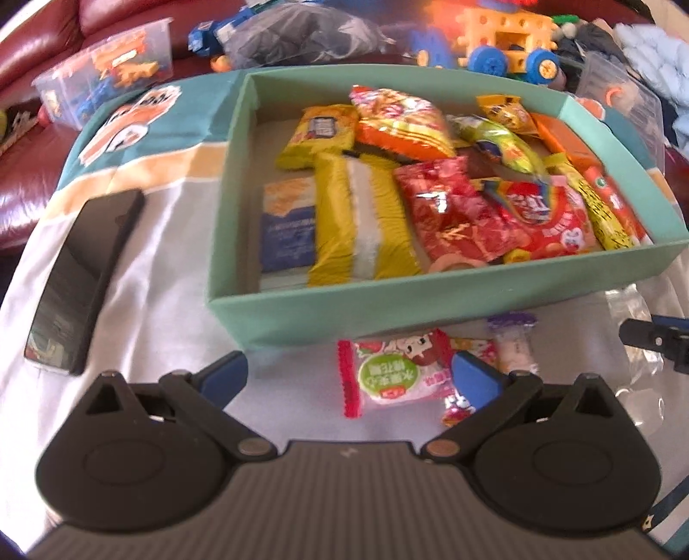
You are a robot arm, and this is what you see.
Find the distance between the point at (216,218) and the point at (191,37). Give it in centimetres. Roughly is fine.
75 centimetres.
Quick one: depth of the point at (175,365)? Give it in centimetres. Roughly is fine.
16 centimetres.
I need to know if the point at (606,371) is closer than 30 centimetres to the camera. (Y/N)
Y.
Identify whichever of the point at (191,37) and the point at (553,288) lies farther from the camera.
The point at (191,37).
